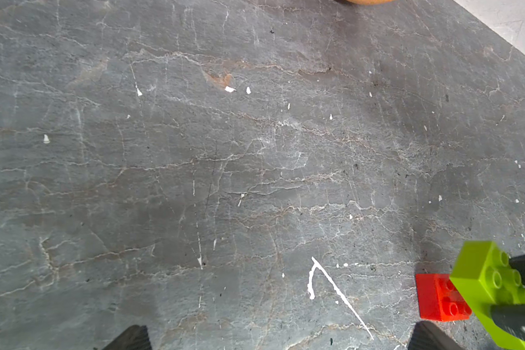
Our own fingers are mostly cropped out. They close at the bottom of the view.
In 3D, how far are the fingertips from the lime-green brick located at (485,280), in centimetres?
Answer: ~14.8 centimetres
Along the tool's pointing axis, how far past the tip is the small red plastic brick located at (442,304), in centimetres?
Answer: ~8.5 centimetres
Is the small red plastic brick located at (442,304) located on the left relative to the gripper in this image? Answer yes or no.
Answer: No
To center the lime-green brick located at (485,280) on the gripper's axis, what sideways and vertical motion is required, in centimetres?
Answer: Right 12.7 centimetres, then down 3.8 centimetres
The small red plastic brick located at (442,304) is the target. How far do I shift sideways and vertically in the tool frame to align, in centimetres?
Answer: Right 12.1 centimetres, then down 7.9 centimetres
